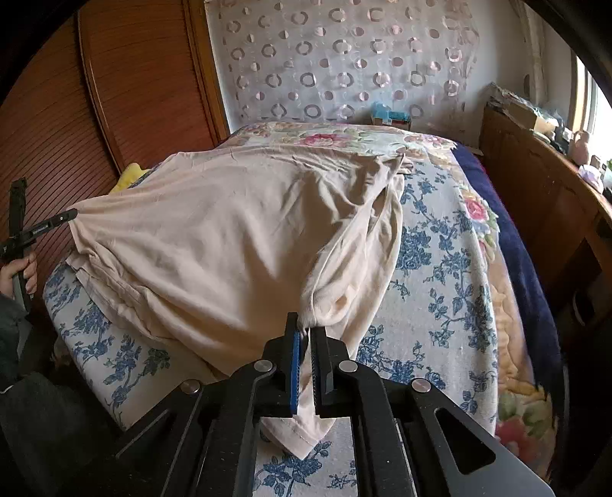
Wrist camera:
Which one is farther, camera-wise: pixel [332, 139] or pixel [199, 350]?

Pixel [332, 139].

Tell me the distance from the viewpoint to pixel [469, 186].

~81.0 cm.

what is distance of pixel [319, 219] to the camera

~23.4 cm.

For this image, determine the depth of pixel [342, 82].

~153.0 cm.

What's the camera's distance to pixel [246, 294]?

~19.0 cm.

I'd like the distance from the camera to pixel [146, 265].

~20.8 cm.

